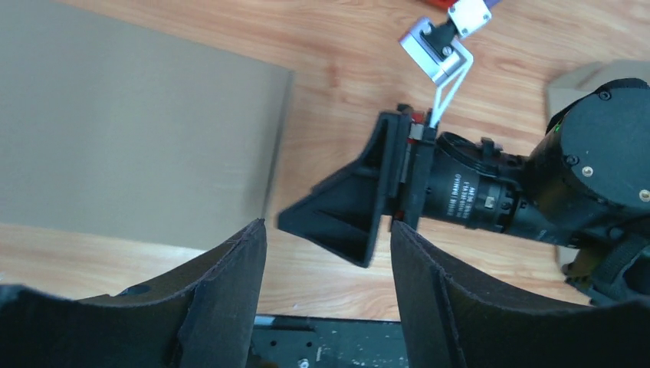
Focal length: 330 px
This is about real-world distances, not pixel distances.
The point at (507,195) and the point at (405,18) are thirty-one centimetres apart.
Of the point at (398,236) and the point at (411,41), the more remote from the camera is the point at (411,41).
Depth-wise, the point at (405,18) exceeds the point at (507,195) by twenty-one centimetres.
Between the point at (494,284) and the point at (276,171), the more distant from the lens is the point at (276,171).
From where the picture was taken, the point at (277,162) is about thirty-seven centimetres away.
